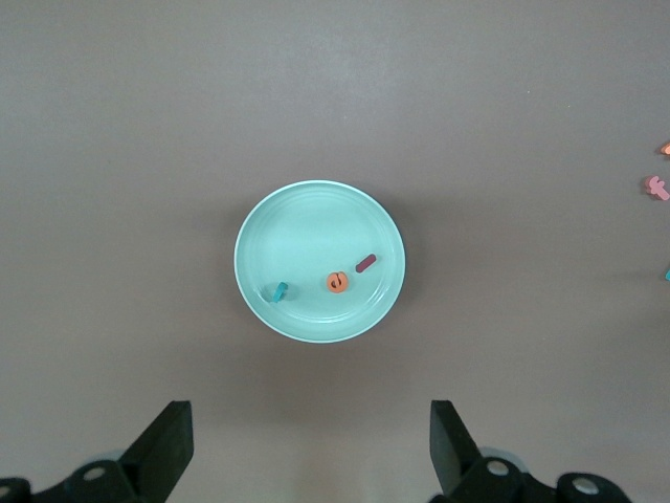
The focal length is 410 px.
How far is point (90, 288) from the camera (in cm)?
50.5
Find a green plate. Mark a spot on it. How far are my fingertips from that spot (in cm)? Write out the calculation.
Where the fingertips would meet: at (312, 409), depth ~ 16.4 cm
Green plate: at (312, 230), depth ~ 47.9 cm
Forward = object depth - fingertip depth = 47.9 - 16.4 = 31.5 cm
Right of the fingertips ~ -2.0 cm
Down from the fingertips ~ -9.3 cm
Distance = sqrt(forward**2 + right**2 + down**2) = sqrt(31.5**2 + (-2.0)**2 + (-9.3)**2) = 32.9 cm
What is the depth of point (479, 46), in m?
0.425
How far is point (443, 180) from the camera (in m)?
0.466
